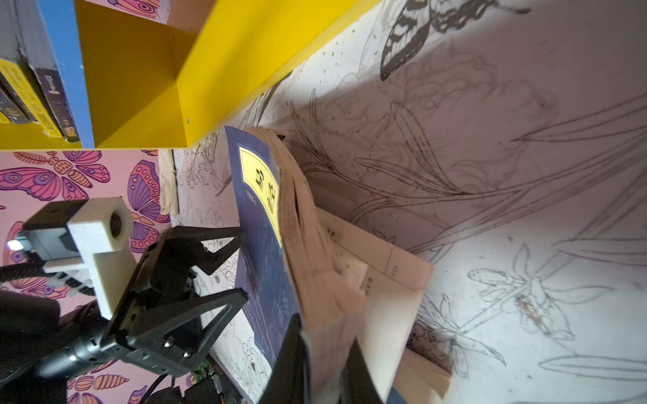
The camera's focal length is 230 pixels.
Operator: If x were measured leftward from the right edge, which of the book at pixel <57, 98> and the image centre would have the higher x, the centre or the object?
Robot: the object
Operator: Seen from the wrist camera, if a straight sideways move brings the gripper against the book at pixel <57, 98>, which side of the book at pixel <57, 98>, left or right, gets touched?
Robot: right
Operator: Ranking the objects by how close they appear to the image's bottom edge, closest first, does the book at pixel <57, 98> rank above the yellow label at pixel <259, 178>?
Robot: no
